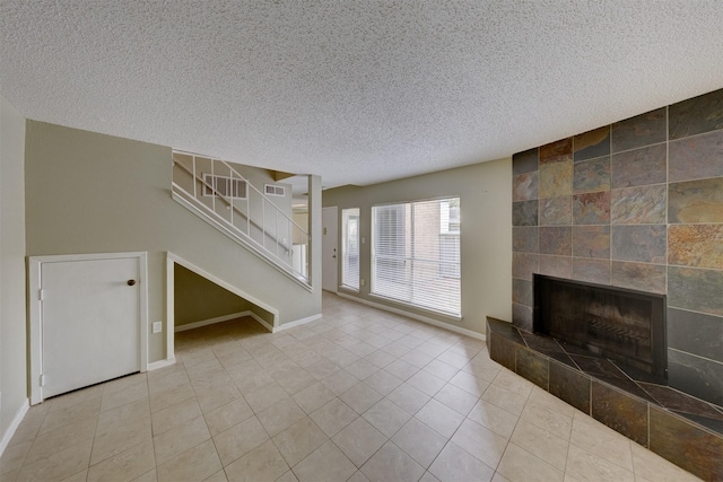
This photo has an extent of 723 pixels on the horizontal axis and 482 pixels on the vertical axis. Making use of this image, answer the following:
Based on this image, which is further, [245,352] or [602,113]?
[245,352]

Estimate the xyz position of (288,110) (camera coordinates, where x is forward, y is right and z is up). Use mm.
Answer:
(1878, -568, 1022)

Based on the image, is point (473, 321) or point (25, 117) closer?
point (25, 117)

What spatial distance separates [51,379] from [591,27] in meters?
4.47

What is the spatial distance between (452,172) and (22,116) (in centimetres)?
439

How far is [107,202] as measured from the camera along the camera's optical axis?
2328 millimetres

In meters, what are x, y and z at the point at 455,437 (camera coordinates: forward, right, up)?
(1.73, 0.68, -1.41)

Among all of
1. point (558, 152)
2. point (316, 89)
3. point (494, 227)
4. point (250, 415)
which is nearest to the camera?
point (316, 89)

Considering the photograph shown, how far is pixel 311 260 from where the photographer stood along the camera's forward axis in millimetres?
3924

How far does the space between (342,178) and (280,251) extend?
6.06 ft

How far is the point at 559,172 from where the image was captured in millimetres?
2543

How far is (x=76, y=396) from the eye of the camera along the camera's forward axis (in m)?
2.14

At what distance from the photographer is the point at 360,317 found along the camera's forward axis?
13.5 feet

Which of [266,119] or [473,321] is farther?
[473,321]

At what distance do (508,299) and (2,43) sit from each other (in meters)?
4.46

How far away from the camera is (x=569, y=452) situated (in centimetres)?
162

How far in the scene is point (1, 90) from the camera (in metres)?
1.58

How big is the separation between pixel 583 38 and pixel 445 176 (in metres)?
2.47

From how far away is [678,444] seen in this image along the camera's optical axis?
5.02ft

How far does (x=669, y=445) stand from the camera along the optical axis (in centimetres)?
156

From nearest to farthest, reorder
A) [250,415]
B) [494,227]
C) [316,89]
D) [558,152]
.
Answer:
1. [316,89]
2. [250,415]
3. [558,152]
4. [494,227]

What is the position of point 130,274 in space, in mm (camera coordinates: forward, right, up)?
(2455, -2356, -346)

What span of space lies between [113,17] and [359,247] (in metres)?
4.28
